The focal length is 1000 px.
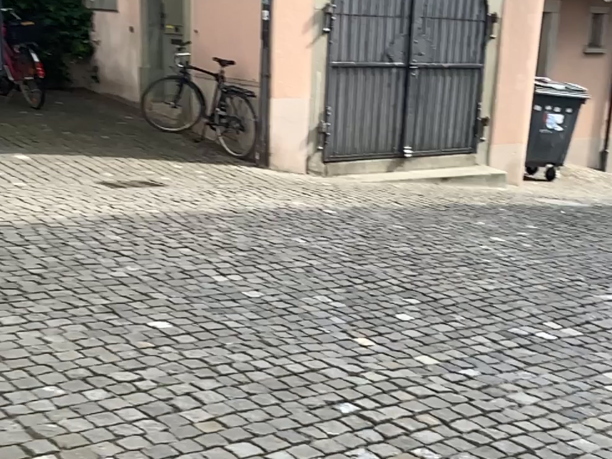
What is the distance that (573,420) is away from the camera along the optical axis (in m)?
3.86

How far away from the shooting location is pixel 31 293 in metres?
4.96

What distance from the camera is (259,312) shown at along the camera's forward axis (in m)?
4.99

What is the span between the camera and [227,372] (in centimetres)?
403

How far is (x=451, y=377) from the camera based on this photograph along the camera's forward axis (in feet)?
13.9

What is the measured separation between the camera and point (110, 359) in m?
4.08

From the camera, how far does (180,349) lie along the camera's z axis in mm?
4273
